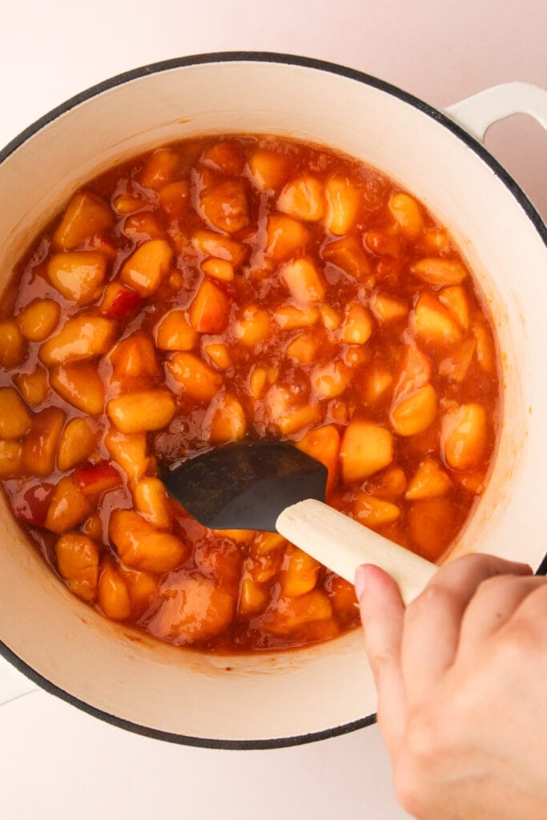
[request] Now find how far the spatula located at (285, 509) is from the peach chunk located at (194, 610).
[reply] About 96 millimetres
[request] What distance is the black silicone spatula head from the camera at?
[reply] About 560 millimetres
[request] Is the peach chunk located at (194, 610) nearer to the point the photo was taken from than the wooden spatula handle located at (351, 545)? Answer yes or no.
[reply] No
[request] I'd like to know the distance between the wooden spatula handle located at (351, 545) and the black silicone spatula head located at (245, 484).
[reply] About 83 millimetres
